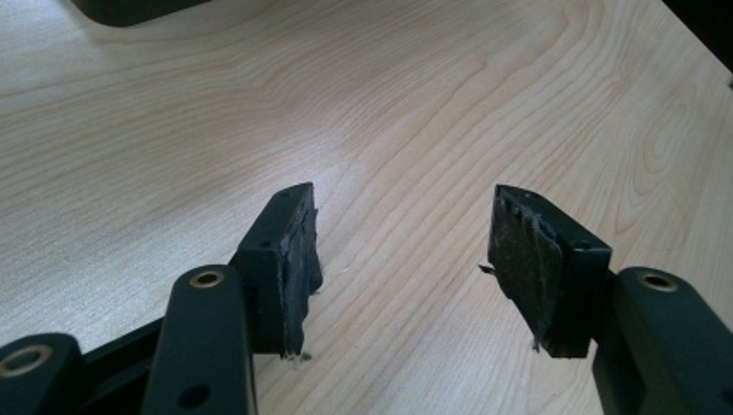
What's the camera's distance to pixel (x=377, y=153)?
Maybe 175 millimetres.
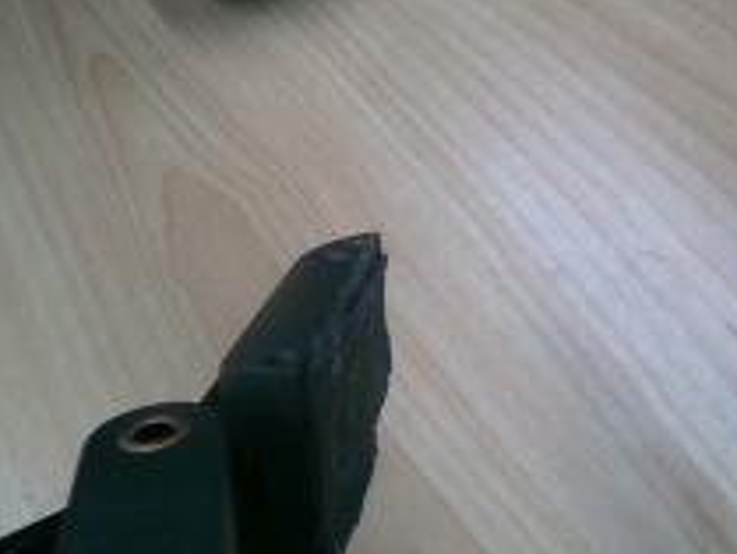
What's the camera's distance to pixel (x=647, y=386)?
Maybe 152 millimetres.
